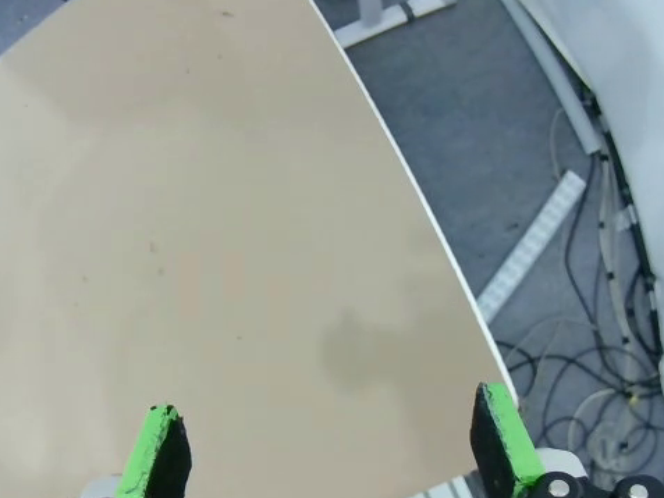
Q: camera to the point at column 68, row 319 distance pls
Roughly is fine.
A: About 0.43 m from the camera.
Q: The point at column 375, row 22 or the point at column 316, row 429: which one is farther away from the camera?
A: The point at column 375, row 22 is more distant.
Q: Determine whether the point at column 325, row 490 is located at a distance greater than 0.6 m from the camera. Reply YES or NO.
A: NO
